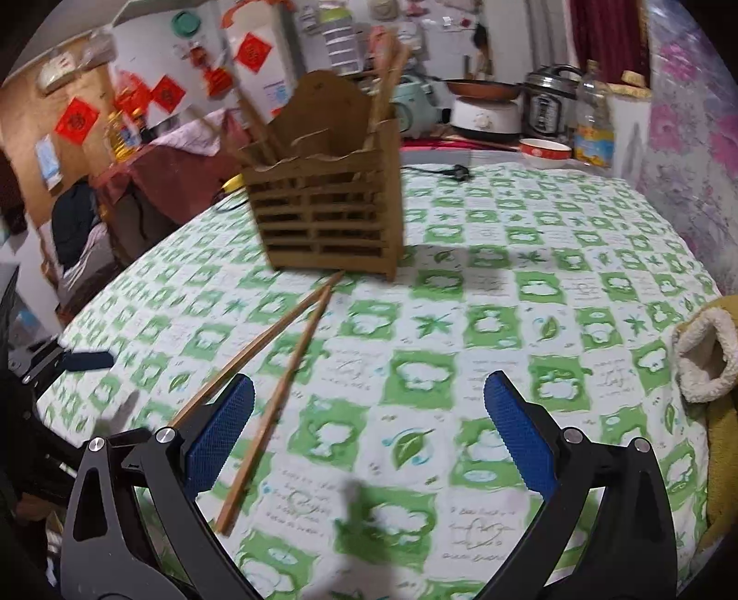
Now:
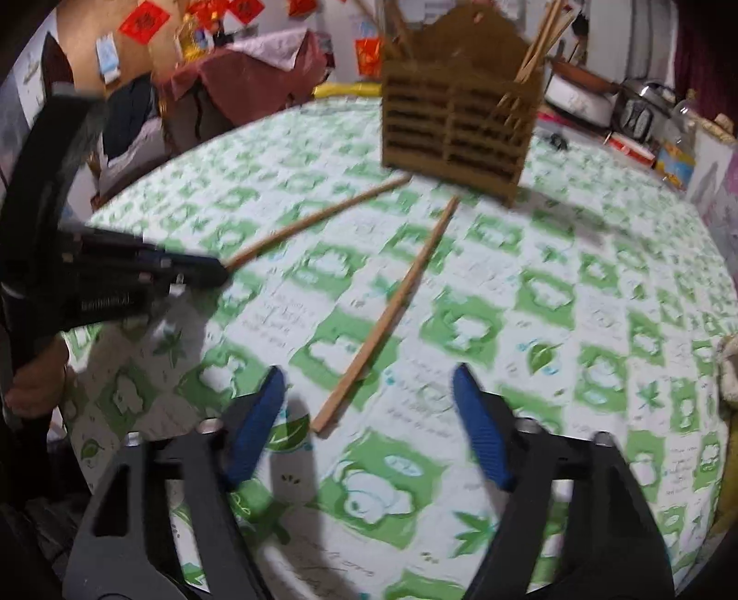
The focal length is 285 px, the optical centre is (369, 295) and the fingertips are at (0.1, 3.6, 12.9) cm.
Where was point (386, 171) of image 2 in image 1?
[273, 274]
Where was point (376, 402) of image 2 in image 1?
[257, 508]
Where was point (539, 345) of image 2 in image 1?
[407, 436]
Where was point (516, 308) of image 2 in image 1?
[382, 402]
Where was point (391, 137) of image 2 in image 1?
[269, 241]
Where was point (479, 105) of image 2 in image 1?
[335, 187]
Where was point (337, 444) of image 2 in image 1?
[235, 540]
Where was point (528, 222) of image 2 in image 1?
[408, 292]
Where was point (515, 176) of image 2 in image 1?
[384, 249]
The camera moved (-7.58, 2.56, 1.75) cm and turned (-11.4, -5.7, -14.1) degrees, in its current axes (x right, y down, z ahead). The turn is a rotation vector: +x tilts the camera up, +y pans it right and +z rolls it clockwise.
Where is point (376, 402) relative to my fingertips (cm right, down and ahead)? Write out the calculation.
Match in image 1: (257, 508)
Lens distortion: too large to triangulate
Depth: about 12.4 cm
Right of the camera: about 0.3 cm
Down from the camera: about 4.9 cm
Offset = (right, down, depth) - fingertips = (0.3, 4.9, 12.4) - (0.1, 3.6, 12.9) = (0.2, 1.3, -0.5) cm
Would closing now pinch that exact spot? maybe
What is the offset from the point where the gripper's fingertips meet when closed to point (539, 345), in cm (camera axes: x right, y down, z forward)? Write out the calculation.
Match in image 1: (407, 436)
Lens distortion: too large to triangulate
Depth: about 13.7 cm
Right of the camera: about 9.5 cm
Down from the camera: about 2.8 cm
Offset = (right, down, depth) - fingertips = (9.5, 2.8, 13.7) - (0.1, 3.6, 12.9) = (9.4, -0.8, 0.8) cm
Would closing now pinch that exact spot? no
